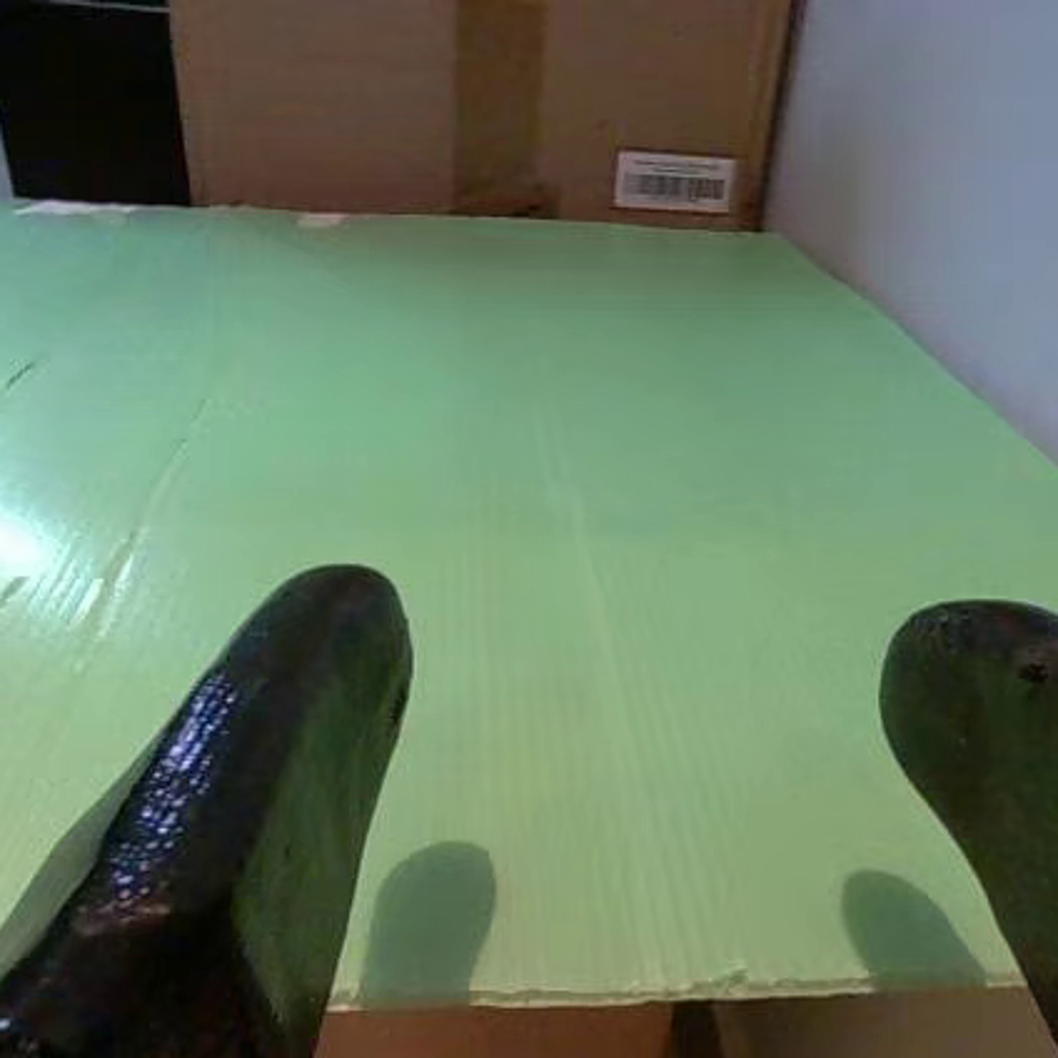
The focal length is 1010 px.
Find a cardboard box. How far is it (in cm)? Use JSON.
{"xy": [535, 126], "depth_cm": 60.8}
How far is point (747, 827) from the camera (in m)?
0.167
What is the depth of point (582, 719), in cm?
18.9
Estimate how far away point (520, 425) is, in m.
0.318
